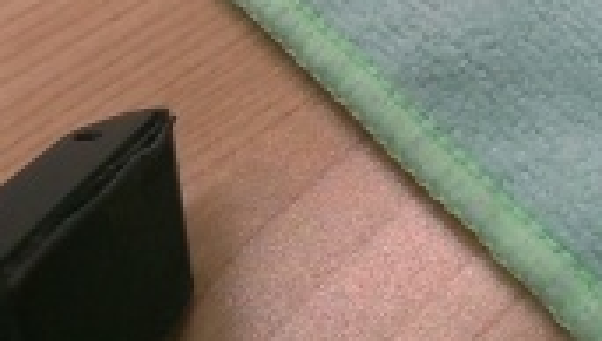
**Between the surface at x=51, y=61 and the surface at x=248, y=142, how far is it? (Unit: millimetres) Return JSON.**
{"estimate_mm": 33}

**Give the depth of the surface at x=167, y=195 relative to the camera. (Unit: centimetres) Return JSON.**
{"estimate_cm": 8.8}

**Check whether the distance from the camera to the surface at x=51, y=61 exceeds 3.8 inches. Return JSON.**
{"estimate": true}

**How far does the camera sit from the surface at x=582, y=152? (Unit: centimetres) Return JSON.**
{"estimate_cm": 10.1}

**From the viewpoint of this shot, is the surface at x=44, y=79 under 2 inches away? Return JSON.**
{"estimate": false}

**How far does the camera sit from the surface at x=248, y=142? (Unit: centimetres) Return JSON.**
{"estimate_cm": 11.1}

